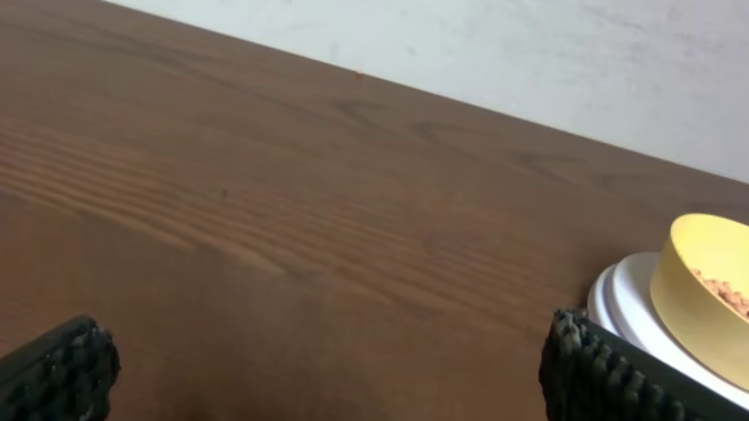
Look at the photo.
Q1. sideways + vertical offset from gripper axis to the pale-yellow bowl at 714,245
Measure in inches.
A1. right: 10.2, down: 4.7

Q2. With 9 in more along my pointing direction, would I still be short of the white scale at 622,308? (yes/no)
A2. No.

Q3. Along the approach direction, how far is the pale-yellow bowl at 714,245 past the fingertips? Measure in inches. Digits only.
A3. 8.2

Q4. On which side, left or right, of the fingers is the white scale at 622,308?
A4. right

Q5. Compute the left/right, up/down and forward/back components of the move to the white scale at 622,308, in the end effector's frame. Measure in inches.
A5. right: 7.2, down: 5.6, forward: 6.8

